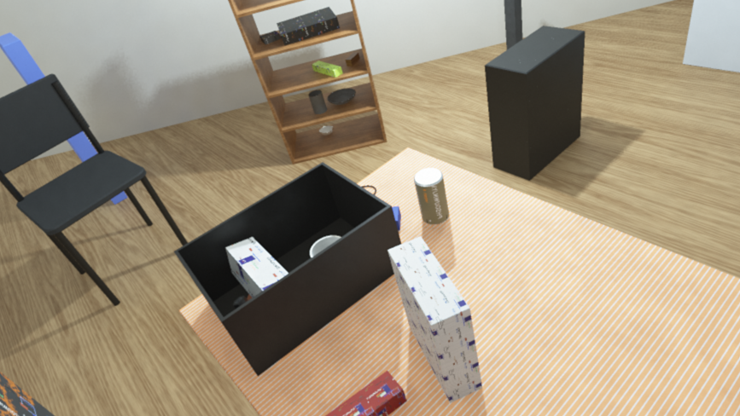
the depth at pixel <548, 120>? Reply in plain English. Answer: As far as I can tell, pixel <548, 120> is 2.08 metres from the camera.
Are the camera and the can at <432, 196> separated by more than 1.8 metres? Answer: No.
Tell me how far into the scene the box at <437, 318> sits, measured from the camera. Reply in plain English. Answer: Seen from the camera, the box at <437, 318> lies at a depth of 0.69 metres.
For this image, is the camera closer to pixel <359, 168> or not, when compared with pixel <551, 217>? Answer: No.
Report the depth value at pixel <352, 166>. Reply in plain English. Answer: The picture puts pixel <352, 166> at a depth of 2.58 metres.
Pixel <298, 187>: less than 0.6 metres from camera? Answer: No.
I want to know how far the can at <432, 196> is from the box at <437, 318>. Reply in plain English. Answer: The real-world distance between the can at <432, 196> and the box at <437, 318> is approximately 0.45 metres.
